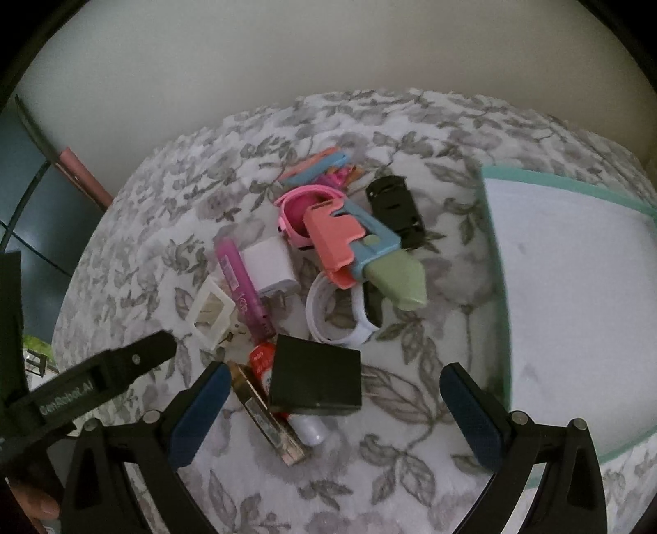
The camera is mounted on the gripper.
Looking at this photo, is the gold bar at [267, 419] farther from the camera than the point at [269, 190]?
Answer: No.
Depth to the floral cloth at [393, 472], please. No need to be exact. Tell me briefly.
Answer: From where the picture was taken, the floral cloth at [393, 472] is about 128 millimeters away.
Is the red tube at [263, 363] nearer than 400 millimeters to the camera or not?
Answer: Yes.
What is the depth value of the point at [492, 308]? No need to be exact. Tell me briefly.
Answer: The z-distance from the camera to the point at [492, 308] is 155 millimeters.
